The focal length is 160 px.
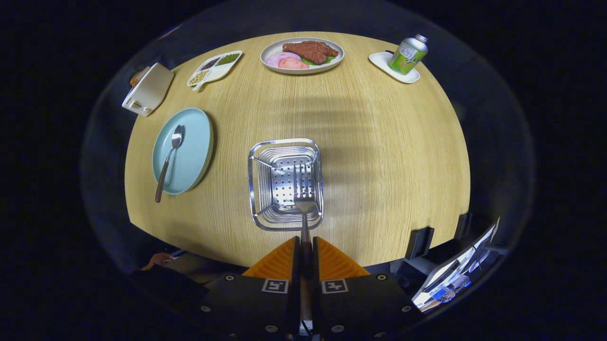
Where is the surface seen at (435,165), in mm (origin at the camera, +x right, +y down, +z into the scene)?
(266, -26, 241)

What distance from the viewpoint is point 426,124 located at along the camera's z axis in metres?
0.246

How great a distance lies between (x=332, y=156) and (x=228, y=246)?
0.942 ft

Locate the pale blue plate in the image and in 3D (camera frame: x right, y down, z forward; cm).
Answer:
(192,142), at (-24.4, -8.3, 25.6)

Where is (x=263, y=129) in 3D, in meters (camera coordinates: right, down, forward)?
(-0.078, -0.098, 0.262)

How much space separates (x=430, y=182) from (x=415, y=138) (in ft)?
0.346

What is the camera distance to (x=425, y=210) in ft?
0.784

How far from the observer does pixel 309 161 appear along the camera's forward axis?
9.95 inches

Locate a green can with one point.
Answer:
(408, 54)

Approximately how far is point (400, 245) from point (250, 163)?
0.344 m

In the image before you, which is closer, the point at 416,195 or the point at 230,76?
the point at 416,195

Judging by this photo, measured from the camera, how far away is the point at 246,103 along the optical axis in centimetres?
26.7

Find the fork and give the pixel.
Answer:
(304, 199)

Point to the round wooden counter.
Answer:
(379, 156)

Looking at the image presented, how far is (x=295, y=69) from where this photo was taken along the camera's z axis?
23.7 centimetres

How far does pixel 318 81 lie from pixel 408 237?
0.406m

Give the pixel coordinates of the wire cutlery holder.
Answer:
(285,182)

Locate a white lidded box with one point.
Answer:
[148,89]

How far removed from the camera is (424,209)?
23.9cm

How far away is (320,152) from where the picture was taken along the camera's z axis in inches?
10.02

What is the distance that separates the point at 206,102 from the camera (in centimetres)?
27.3

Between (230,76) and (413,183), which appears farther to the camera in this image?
(230,76)
